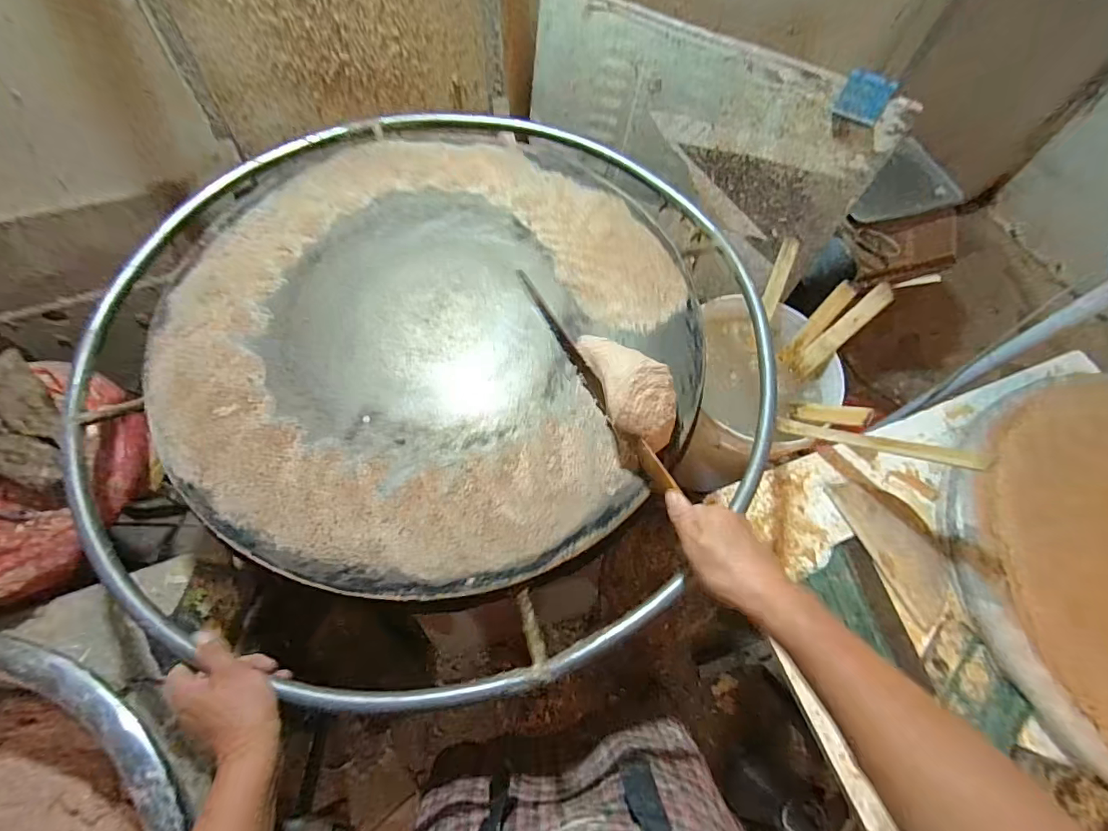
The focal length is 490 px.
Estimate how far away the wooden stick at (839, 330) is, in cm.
81.3
